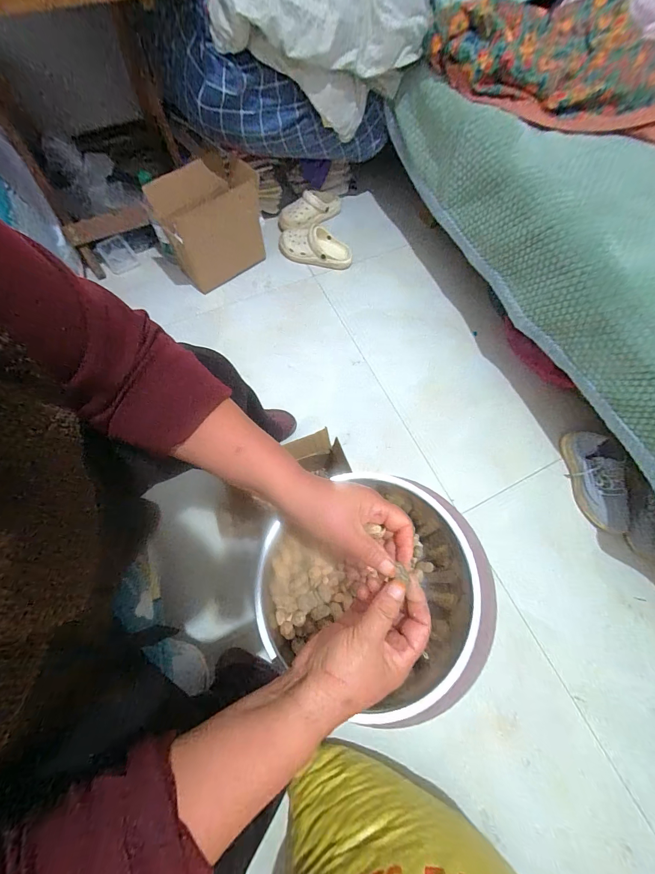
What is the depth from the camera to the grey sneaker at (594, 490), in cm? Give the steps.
Edges: (592, 432), (599, 530)
Physical size across the view: about 23.5 cm
Apparent size = sqrt((599 - 592)^2 + (530 - 432)^2) = 98 px
Focal length: about 330 px
Depth = focal length * physical size / apparent size = 330 * 23.5 / 98 = 79.1 cm
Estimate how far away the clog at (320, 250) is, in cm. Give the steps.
Edges: (278, 239), (351, 253)
Physical size across the view: about 22.2 cm
Apparent size = sqrt((351 - 278)^2 + (253 - 239)^2) = 74 px
Depth = focal length * physical size / apparent size = 330 * 22.2 / 74 = 99.0 cm
